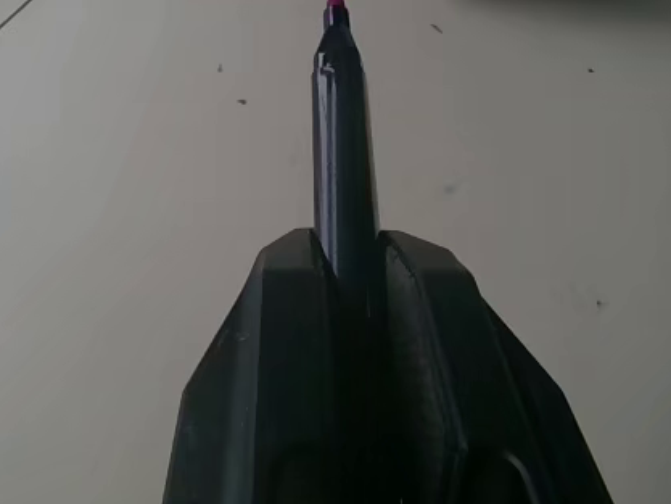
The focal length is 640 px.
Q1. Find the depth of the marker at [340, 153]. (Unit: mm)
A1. Depth: 94 millimetres.

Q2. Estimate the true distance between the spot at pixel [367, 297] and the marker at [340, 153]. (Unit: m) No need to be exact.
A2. approx 0.02 metres

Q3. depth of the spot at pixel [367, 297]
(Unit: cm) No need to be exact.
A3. Close to 8 centimetres.

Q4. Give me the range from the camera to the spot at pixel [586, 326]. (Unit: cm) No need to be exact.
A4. Its depth is about 16 centimetres.

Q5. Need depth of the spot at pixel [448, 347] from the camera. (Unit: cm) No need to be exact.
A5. I'd say 7 centimetres.

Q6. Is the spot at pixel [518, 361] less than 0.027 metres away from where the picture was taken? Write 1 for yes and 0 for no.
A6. 0

